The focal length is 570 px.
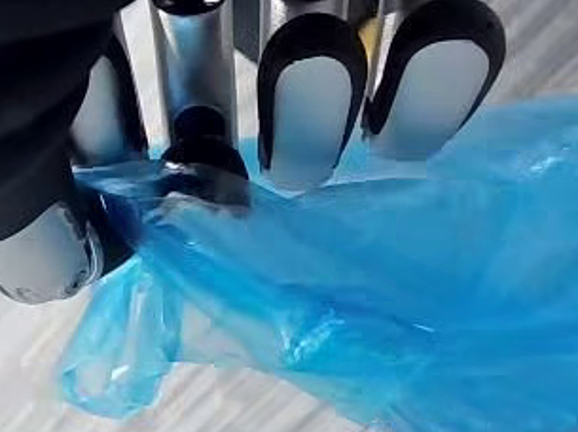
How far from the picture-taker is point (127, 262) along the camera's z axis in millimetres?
106

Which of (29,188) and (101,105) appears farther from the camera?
(101,105)

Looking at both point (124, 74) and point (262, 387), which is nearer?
point (124, 74)

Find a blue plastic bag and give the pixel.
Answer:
[499, 323]

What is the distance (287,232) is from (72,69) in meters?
0.061

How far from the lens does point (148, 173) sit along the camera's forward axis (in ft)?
0.332

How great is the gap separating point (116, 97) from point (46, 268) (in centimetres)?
3.1

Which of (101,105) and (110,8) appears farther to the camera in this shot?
(101,105)

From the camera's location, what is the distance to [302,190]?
0.381 ft

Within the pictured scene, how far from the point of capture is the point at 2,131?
58 mm

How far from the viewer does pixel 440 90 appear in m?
0.108

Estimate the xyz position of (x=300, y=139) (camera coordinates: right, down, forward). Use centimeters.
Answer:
(0.2, -1.4, 10.5)

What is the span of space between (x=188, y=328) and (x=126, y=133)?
1.51 inches

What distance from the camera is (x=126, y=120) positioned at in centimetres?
10.0

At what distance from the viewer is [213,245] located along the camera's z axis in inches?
4.07

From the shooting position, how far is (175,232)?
3.98 inches

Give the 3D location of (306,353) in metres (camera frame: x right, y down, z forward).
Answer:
(0.003, 0.027, 0.115)
